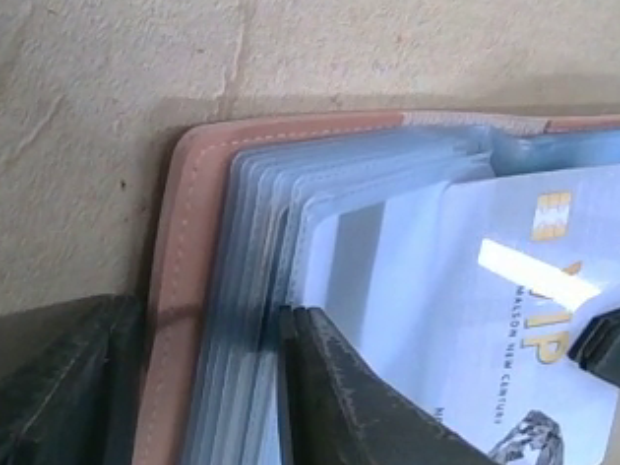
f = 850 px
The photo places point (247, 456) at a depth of 161 millimetres.
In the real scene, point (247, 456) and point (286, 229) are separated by 46 millimetres, point to point.
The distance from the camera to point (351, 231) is 153 millimetres.
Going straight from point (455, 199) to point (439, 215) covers 5 millimetres.
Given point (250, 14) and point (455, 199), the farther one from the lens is point (455, 199).
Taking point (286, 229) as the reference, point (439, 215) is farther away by 28 millimetres.
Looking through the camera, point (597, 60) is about 221 millimetres away.
